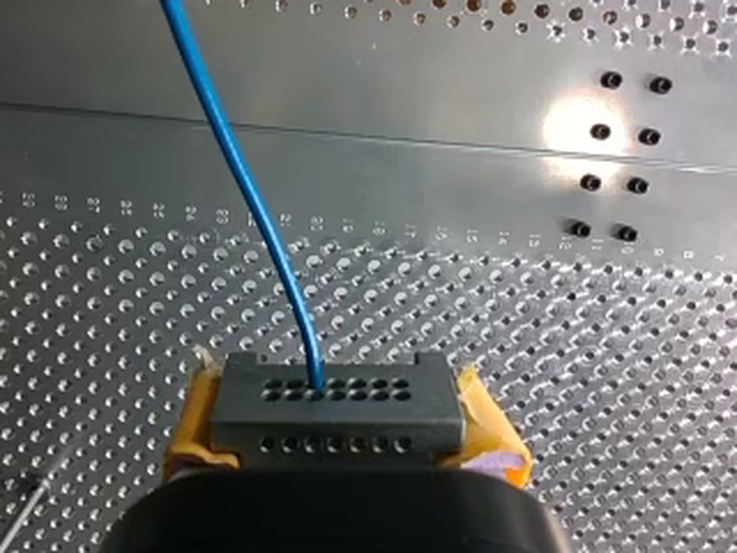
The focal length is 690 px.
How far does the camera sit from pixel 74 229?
1.404ft

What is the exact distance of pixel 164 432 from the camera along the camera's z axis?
47.3 centimetres

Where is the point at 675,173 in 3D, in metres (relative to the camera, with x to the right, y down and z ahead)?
(0.190, -0.063, 0.446)

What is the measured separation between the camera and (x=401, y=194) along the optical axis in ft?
1.435

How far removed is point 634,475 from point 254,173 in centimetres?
34.3

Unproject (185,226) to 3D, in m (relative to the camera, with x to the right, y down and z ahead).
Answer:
(-0.116, -0.031, 0.434)

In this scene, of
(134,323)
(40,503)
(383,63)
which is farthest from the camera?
(40,503)

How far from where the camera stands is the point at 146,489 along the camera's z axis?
0.483 metres

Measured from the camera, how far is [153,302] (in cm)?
44.7

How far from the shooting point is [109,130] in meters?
0.414

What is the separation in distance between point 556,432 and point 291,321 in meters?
0.202

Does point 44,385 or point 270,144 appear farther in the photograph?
point 44,385

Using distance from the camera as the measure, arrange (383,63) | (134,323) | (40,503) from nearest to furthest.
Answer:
(383,63) < (134,323) < (40,503)

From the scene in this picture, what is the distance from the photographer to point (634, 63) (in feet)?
1.395

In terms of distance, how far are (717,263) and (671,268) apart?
0.029 meters

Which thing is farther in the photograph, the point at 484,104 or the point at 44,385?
the point at 44,385

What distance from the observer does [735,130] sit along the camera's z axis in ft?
1.445

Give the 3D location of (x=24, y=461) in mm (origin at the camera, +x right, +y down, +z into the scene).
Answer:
(-241, 130, 471)

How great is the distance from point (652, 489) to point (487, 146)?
0.279 metres

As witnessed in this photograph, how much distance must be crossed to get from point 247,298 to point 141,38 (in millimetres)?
169

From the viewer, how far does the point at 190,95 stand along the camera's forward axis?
0.412 metres

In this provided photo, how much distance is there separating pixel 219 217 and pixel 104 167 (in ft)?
0.249

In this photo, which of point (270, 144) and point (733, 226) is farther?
point (733, 226)
